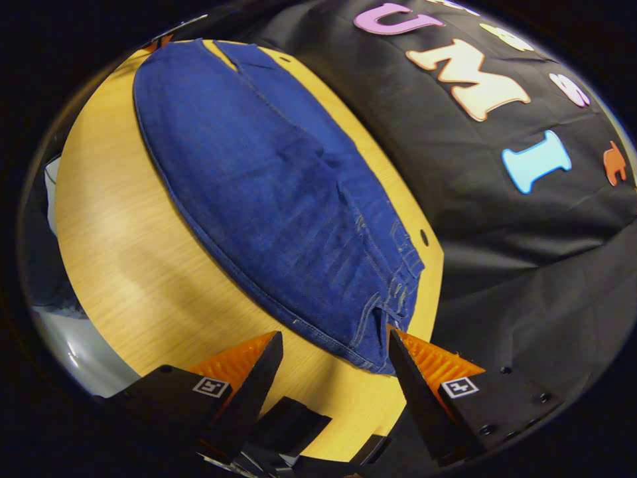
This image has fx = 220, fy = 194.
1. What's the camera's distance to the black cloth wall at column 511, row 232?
about 56.1 centimeters
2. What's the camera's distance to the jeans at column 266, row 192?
about 20.7 centimeters
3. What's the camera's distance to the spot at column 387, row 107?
about 59.4 centimeters
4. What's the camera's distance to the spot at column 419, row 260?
about 46.0 centimeters
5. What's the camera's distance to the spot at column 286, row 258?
about 19.1 centimeters
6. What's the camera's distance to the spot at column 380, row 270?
about 28.6 centimeters
